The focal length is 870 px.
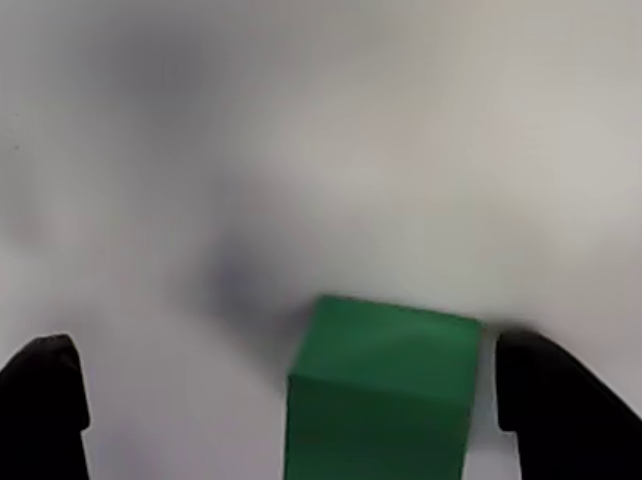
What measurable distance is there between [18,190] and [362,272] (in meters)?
0.052

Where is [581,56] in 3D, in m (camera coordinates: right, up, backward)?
(0.030, 0.021, -0.097)

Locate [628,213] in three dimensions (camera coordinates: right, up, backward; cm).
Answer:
(3.8, 0.3, -10.1)

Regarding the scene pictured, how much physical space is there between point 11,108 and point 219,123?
0.106 ft

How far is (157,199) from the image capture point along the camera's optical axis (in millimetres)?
116

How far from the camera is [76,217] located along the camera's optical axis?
119 mm

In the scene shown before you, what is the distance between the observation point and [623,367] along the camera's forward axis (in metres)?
0.108

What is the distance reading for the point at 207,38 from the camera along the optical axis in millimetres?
107

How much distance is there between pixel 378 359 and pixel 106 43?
0.054m

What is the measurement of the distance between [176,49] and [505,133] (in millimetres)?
43

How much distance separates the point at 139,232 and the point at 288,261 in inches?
0.85

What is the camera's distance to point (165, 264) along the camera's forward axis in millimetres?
119

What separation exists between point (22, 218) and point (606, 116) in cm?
8.2

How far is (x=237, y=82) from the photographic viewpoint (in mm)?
108

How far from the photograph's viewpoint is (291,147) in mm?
109

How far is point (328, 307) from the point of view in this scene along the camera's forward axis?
113 mm

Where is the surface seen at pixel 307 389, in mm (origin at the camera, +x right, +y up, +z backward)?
(-2, -18, -101)

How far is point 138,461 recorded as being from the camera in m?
0.133
